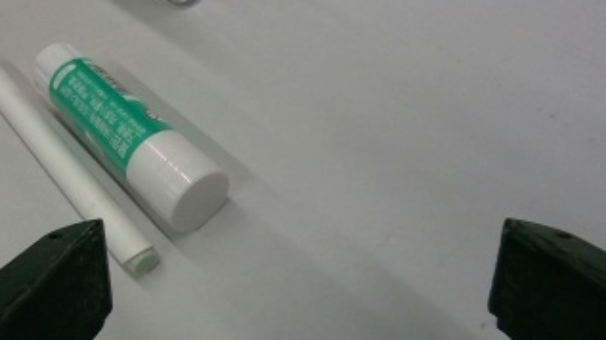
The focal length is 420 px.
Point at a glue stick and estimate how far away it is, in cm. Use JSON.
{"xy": [144, 153], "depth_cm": 13.8}
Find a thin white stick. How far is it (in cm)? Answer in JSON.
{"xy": [130, 249], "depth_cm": 13.8}
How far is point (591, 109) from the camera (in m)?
0.156
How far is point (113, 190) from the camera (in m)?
0.161
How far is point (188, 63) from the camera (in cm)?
18.8
